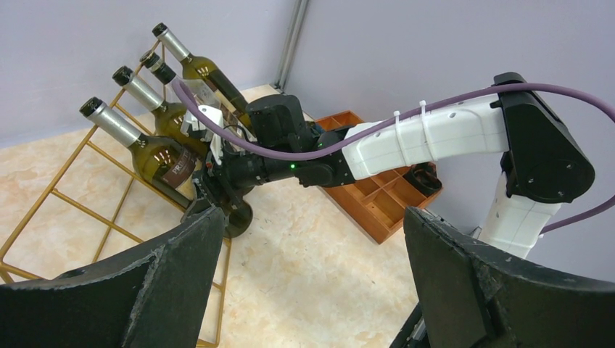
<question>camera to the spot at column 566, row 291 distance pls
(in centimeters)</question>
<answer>Approximately 5.4cm.</answer>
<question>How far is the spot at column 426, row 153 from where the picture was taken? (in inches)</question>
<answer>Approximately 14.2in.</answer>
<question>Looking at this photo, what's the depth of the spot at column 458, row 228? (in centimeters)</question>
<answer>Approximately 83.6cm.</answer>
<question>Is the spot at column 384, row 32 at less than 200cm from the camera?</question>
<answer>Yes.</answer>
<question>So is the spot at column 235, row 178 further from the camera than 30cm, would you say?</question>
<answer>Yes.</answer>
